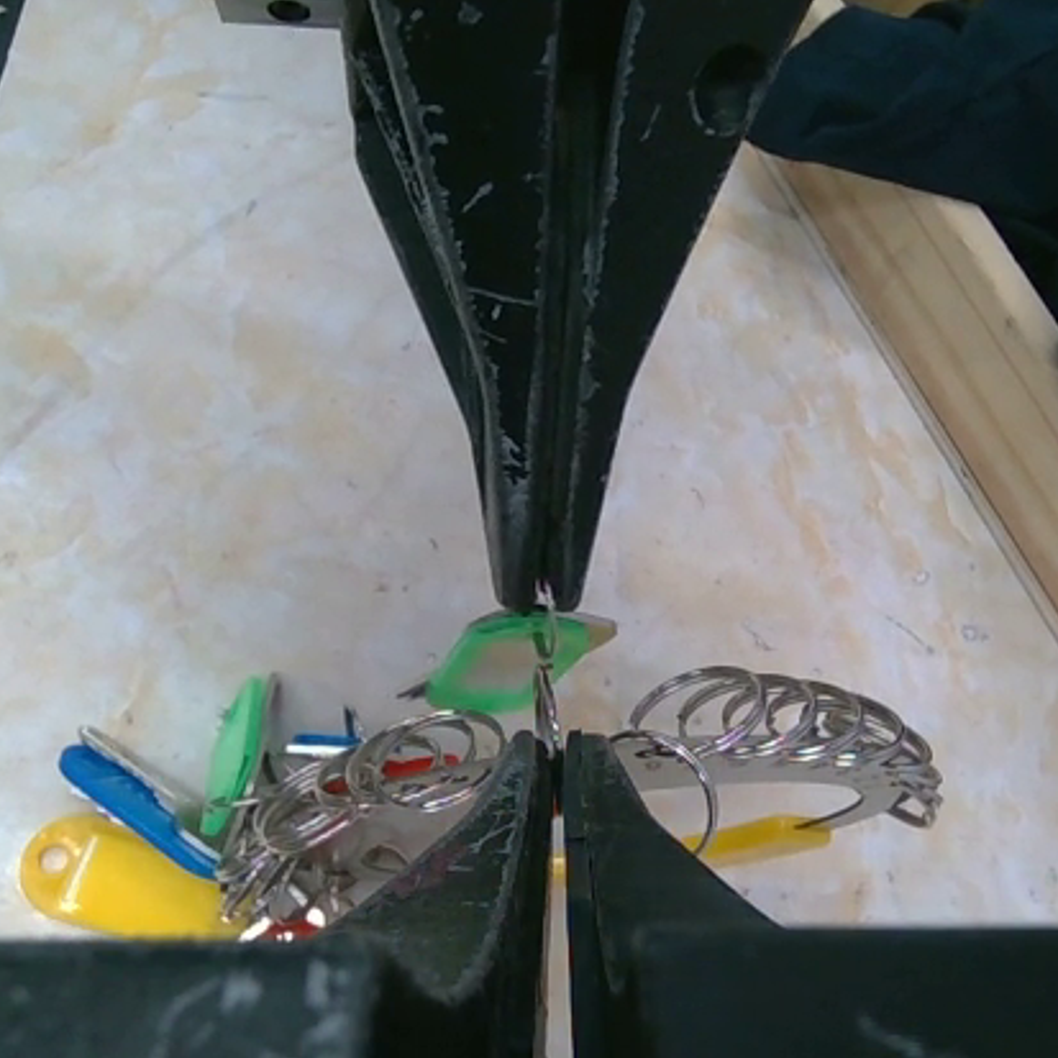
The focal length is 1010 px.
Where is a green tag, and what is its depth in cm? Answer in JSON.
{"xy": [488, 669], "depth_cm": 16.0}
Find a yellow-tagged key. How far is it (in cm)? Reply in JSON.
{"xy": [90, 874], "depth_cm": 21.4}
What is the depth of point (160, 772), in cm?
22.9
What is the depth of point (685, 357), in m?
0.33
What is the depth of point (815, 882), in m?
0.28
